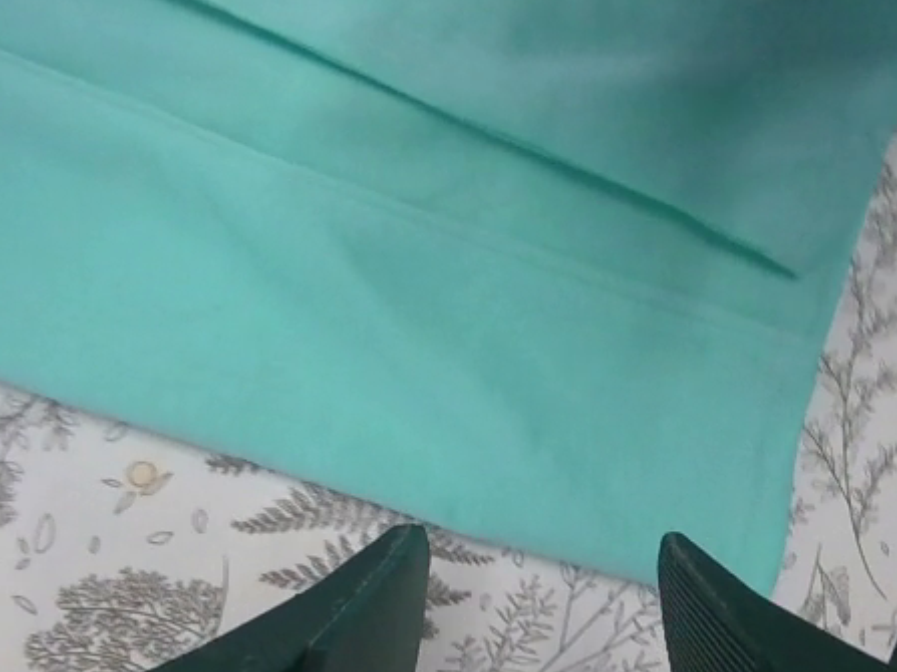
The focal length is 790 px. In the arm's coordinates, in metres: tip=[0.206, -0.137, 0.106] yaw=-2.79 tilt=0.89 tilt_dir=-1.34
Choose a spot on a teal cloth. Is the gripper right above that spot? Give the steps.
Teal cloth: at (472, 245)
Going straight down, the gripper lands at: (497, 511)
Gap right in the picture ≈ -0.009 m
Gap up in the picture ≈ 0.081 m
Picture right, in the arm's axes = (cos(yaw), sin(yaw)) = (cos(-2.79), sin(-2.79)) = (-0.939, -0.344)
Picture up, in the arm's axes = (-sin(yaw), cos(yaw)) = (0.344, -0.939)
Move = gap right × picture right + gap up × picture up = -0.009 × (-0.939, -0.344) + 0.081 × (0.344, -0.939) = (0.036, -0.073) m
Target = tip + move = (0.206, -0.137) + (0.036, -0.073) = (0.242, -0.210) m
Distance to move = √(0.036² + (-0.073)²) = 0.081 m
Lined up (within 0.02 m)? 0.081 ≥ 0.02, so no
